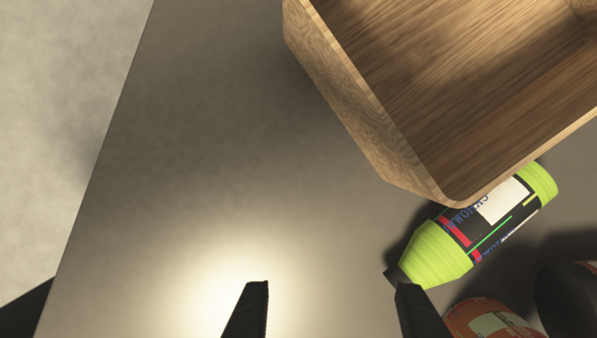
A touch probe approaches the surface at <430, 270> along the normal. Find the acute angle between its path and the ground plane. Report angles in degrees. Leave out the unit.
69
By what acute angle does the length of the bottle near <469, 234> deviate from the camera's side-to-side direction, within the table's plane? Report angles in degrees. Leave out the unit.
41
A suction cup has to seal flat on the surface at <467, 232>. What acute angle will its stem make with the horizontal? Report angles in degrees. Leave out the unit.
71
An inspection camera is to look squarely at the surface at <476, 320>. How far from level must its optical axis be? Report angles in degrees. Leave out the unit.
0
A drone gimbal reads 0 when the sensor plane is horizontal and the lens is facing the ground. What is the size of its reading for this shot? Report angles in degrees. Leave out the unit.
4
